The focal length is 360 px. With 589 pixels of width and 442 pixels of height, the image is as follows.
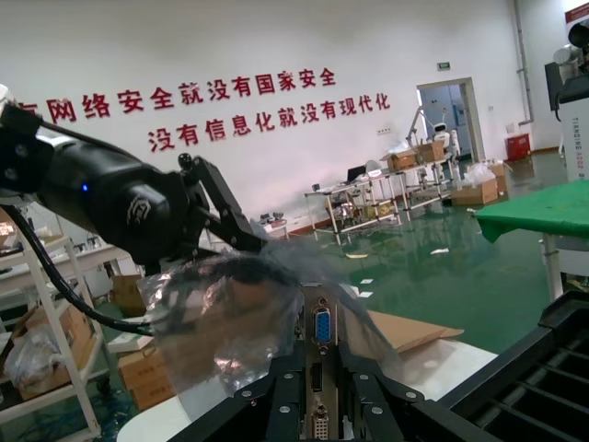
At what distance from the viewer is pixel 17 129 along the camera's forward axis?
25.3 cm

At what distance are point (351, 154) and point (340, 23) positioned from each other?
1972 mm

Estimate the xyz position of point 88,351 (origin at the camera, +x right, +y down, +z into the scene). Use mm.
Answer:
(-1215, 749, 2088)

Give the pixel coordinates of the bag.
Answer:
[222,314]

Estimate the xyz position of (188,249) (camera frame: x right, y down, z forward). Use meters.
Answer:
(-0.081, 0.019, 0.271)

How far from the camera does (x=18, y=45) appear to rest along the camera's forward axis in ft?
12.775

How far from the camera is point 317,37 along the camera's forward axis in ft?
17.413

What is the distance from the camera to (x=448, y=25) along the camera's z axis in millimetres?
6185

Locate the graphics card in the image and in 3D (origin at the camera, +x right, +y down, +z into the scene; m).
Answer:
(322, 324), at (0.011, 0.044, 0.156)

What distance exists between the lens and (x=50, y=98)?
4030 mm

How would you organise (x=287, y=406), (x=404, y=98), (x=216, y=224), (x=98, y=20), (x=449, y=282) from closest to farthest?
(x=287, y=406) < (x=216, y=224) < (x=449, y=282) < (x=98, y=20) < (x=404, y=98)

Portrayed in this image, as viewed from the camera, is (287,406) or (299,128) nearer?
(287,406)

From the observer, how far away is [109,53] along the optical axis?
4.265 meters

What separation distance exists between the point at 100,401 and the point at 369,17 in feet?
19.672

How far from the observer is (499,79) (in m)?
6.599

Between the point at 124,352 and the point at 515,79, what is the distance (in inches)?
303.82

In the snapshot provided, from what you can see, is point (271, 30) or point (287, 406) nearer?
point (287, 406)

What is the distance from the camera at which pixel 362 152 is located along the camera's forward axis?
18.805ft

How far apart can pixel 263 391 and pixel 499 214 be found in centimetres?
153.9
